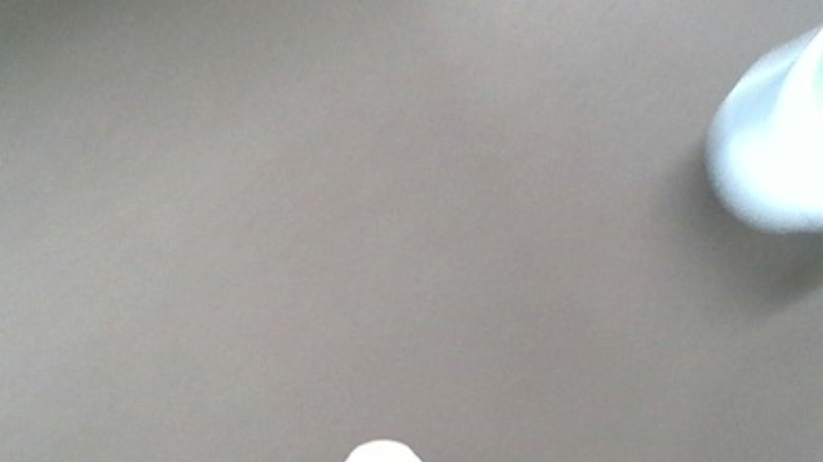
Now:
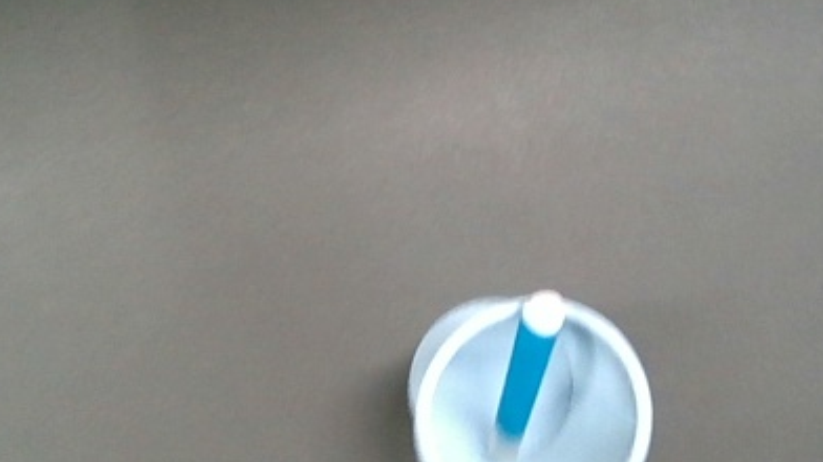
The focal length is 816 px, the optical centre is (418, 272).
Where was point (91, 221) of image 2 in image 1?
[378, 97]
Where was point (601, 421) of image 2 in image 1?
out of view
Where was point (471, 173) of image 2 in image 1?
out of view
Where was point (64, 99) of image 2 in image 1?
out of view
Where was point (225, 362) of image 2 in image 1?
[541, 190]
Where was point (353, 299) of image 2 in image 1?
[643, 94]
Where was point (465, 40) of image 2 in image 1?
out of view
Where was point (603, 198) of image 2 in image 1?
out of view
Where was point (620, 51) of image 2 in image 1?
out of view
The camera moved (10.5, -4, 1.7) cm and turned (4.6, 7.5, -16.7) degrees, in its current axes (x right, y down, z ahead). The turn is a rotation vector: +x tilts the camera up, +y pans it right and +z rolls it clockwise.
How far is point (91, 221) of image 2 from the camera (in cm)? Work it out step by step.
Match in image 1: (378, 97)
Lens distortion: small
With the camera's turn undone = (378, 97) rotated by (-4.6, -7.5, 16.7) degrees = (315, 143)
Parallax in x = 315 - 91 = 224 px
Pixels from centre = 315 - 418 = -103 px
Depth = (focal length * move right - pixels from centre * move ahead) / parallax = (816 * 10.5 - (-103) * 1.7) / 224 = (8568 - (-175.1)) / 224 = 8743.1 / 224 = 39.0 cm
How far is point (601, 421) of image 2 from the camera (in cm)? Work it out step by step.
Match in image 1: out of view, so can't triangulate
Depth by eye ~ 35.4 cm
